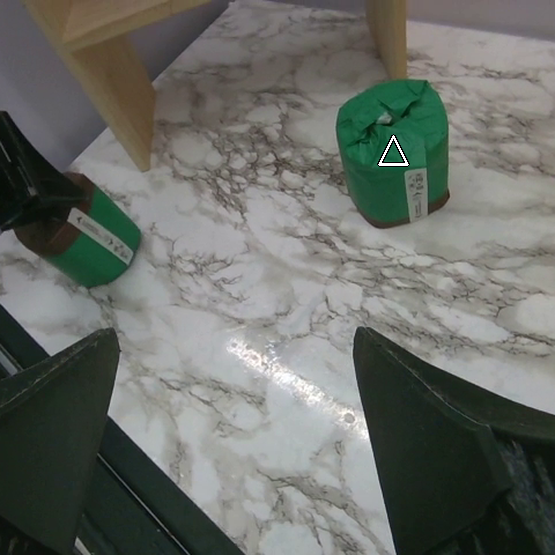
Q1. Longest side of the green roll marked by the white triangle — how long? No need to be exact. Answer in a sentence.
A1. I make the green roll marked by the white triangle about 148 mm.

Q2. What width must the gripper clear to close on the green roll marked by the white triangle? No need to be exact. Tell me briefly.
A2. Approximately 101 mm.

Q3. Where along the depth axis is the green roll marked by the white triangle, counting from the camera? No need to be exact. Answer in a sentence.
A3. I'd say 418 mm.

